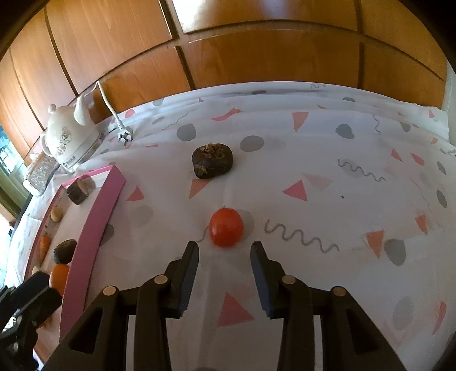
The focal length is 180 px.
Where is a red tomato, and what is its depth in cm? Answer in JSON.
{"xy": [227, 227], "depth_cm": 12.9}
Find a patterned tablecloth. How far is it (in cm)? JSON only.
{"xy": [328, 171], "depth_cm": 16.4}
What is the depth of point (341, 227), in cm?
12.6
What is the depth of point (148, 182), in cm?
20.5
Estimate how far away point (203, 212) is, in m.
0.165
